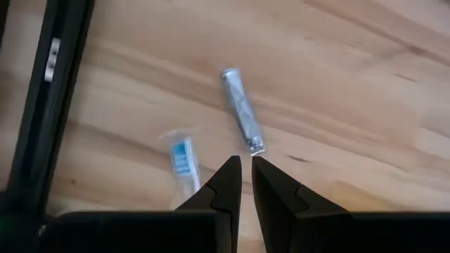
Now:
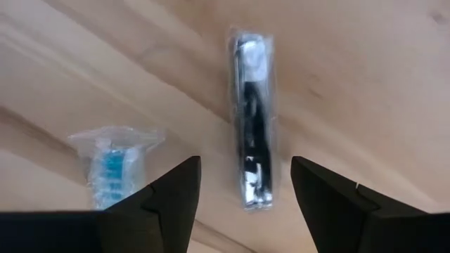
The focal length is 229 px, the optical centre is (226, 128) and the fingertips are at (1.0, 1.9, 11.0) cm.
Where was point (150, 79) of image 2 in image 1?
[181, 100]
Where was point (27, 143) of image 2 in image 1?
[130, 151]
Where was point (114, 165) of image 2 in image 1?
[181, 151]
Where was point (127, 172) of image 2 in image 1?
[188, 153]
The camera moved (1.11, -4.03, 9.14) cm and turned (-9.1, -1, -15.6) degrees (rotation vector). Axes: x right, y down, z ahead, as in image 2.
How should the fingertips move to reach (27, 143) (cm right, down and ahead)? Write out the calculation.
In image 1: (130, 151)
Lens distortion: small
With the camera's turn undone = (130, 151) rotated by (9.1, 1, 15.6) degrees = (136, 89)
Disparity in x = 136 − 27 = 109 px
Pixels from centre = 136 − 226 = -90 px
Depth = (focal length × move right − pixels from centre × move ahead) / disparity = (229 × 1.11 − (-90) × 9.14) / 109 = (254.19 − (-822.6)) / 109 = 1076.79 / 109 = 9.9 cm
Right of the camera ≈ -8.8 cm
Down from the camera ≈ 0.7 cm
Offset = (right, down, depth) − fingertips = (-8.8, 0.7, 9.9) − (1.0, 1.9, 11.0) = (-9.8, -1.2, -1.1) cm
Is that point where the fingertips would close? no
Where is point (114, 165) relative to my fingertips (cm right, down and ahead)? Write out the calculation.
In image 1: (181, 151)
Lens distortion: small
With the camera's turn undone = (181, 151) rotated by (9.1, 1, 15.6) degrees = (185, 103)
Disparity in x = 185 − 114 = 71 px
Pixels from centre = 185 − 226 = -41 px
Depth = (focal length × move right − pixels from centre × move ahead) / disparity = (229 × 1.11 − (-41) × 9.14) / 71 = (254.19 − (-374.74)) / 71 = 628.93 / 71 = 8.9 cm
Right of the camera = (x − centre x) × depth / focal length = (114 − 226) × 8.9 / 229 = -4.4 cm
Down from the camera = (y − centre y) × depth / focal length = (165 − 128) × 8.9 / 229 = 1.4 cm
Offset = (right, down, depth) − fingertips = (-4.4, 1.4, 8.9) − (1.0, 1.9, 11.0) = (-5.4, -0.5, -2.1) cm
Is that point where the fingertips would close? no
